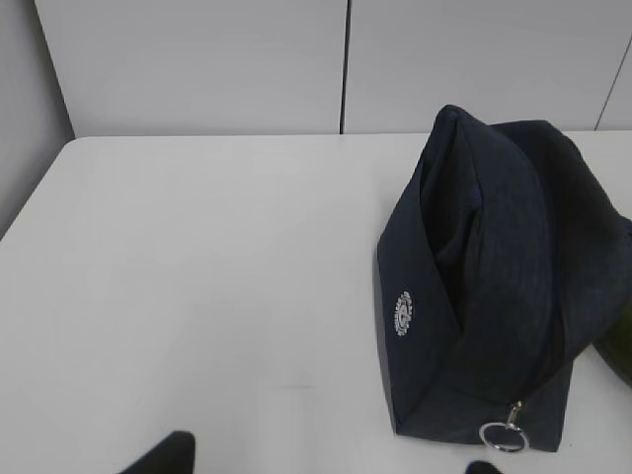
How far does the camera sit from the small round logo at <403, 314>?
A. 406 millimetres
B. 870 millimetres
A
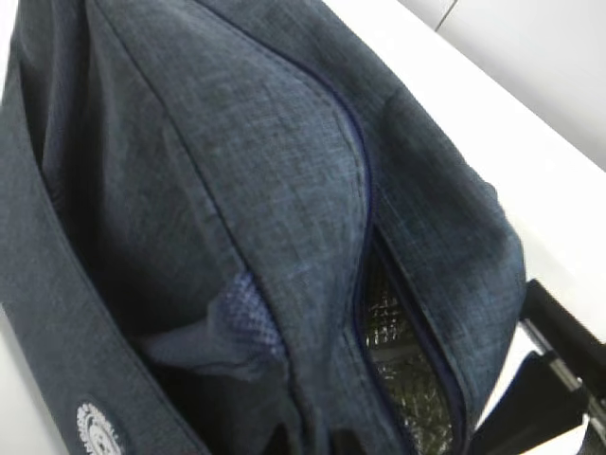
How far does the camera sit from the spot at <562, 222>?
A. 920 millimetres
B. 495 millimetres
B
